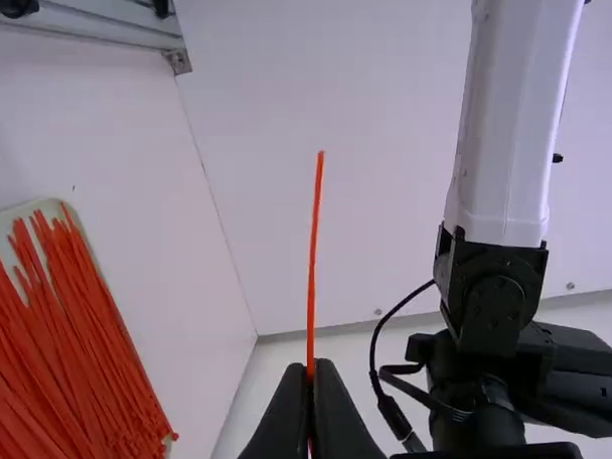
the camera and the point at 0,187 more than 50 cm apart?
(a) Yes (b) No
(b) No
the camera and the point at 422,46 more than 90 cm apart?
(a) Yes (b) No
(b) No
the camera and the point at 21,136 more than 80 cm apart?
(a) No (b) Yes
(a) No
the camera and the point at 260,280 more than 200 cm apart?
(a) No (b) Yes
(a) No
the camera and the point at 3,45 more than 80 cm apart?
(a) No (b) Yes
(a) No
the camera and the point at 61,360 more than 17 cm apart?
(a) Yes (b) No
(a) Yes
